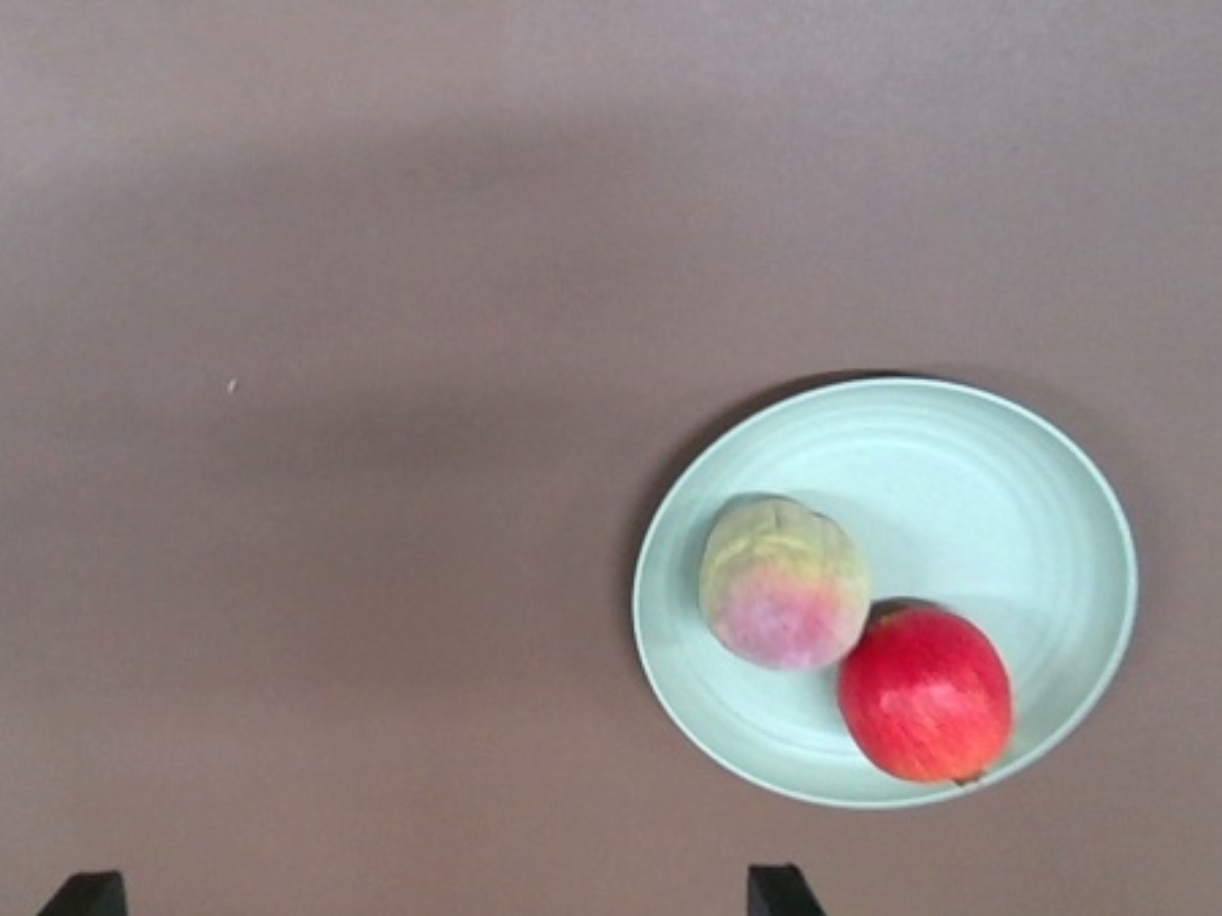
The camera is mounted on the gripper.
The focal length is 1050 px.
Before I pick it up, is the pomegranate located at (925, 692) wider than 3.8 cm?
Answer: yep
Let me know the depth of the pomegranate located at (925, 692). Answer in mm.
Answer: 460 mm
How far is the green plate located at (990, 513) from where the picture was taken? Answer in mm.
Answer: 484 mm
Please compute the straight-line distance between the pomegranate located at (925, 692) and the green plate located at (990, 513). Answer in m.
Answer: 0.091 m
